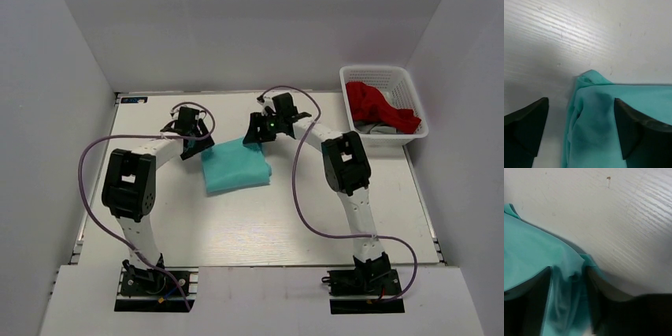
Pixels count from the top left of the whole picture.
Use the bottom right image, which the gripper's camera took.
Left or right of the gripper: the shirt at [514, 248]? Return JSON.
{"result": "left"}
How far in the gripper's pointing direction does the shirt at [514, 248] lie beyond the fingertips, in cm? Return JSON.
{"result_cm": 5.2}
